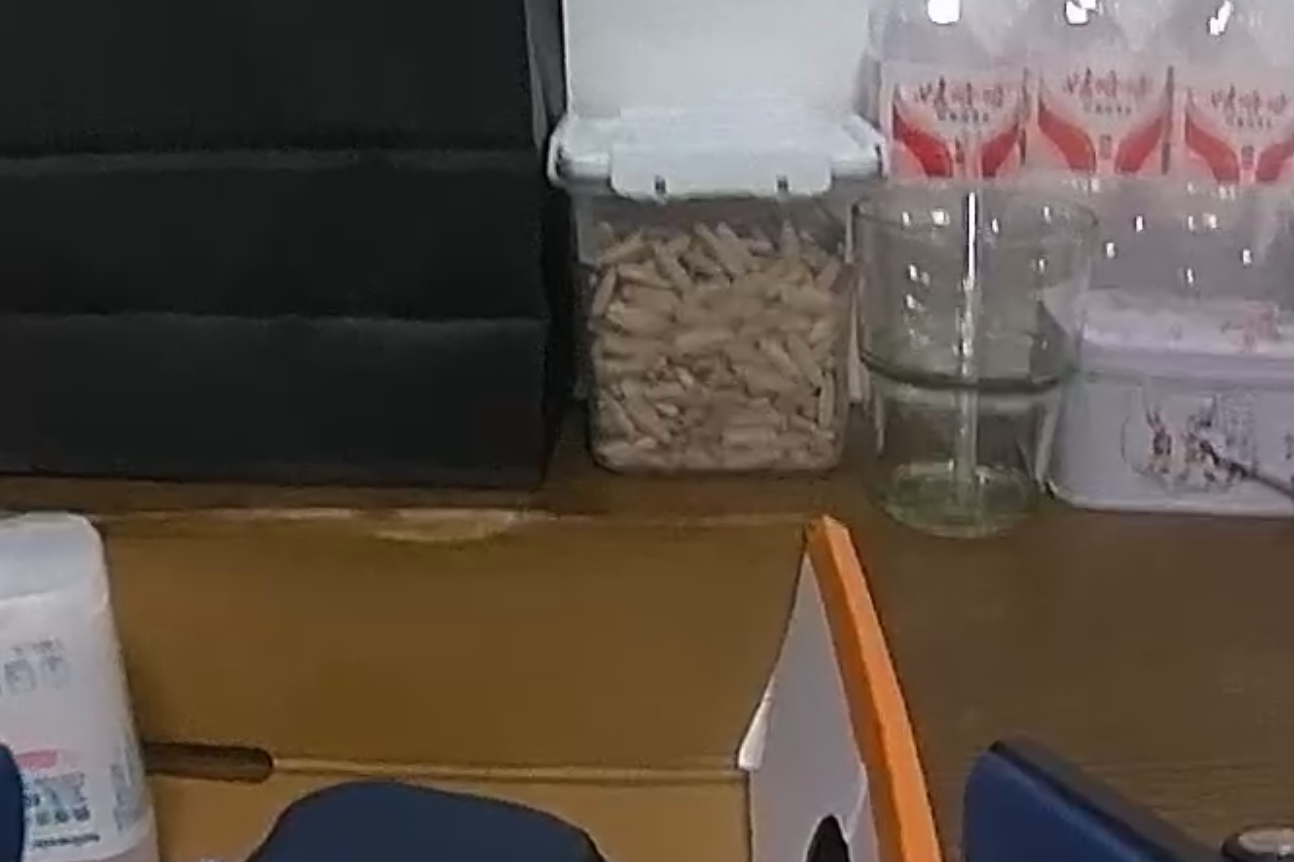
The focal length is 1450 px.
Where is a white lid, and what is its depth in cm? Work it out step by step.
Location: (750, 146)
Opposite edges: (551, 152), (882, 147)
Size in the image = √((882 - 551)² + (152 - 147)²) = 331 px
Actual size ≈ 12.4 cm
Distance from the camera = focal length · actual size / size in the image = 1450 · 12.4 / 331 = 54.3 cm
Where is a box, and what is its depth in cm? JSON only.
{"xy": [685, 689], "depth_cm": 34.3}
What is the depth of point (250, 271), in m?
0.54
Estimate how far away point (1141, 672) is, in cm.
38.9
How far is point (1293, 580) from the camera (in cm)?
43.8
